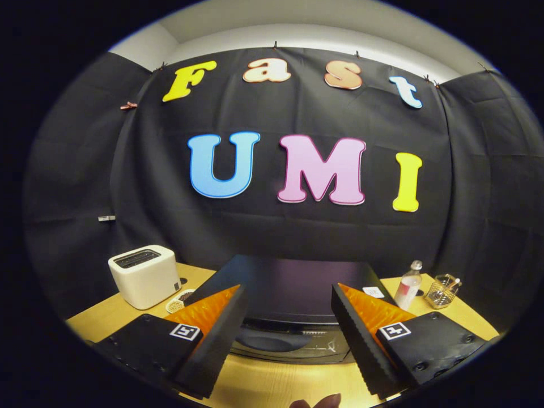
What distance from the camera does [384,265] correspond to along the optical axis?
0.652 meters

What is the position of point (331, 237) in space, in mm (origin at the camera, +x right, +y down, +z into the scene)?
(222, 144, 659)

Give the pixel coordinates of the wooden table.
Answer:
(267, 385)

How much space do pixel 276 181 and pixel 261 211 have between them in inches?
5.32

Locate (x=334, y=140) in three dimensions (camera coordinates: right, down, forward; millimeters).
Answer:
(225, -271, 623)

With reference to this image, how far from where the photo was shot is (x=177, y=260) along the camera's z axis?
2.370 ft

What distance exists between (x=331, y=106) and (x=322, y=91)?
91 mm

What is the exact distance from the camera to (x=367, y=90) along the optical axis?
587mm

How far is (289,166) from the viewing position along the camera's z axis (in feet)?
2.115

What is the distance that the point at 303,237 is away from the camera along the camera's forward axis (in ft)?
2.187

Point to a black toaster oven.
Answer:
(287, 292)

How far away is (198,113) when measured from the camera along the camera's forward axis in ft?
2.156

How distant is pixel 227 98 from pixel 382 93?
679mm

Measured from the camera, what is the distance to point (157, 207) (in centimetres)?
69.0

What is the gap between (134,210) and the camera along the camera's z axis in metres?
0.716

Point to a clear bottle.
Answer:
[409, 285]

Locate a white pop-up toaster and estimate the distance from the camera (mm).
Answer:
(144, 275), 342 mm

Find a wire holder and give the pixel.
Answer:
(442, 290)

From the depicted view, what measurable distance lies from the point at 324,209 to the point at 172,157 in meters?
0.661
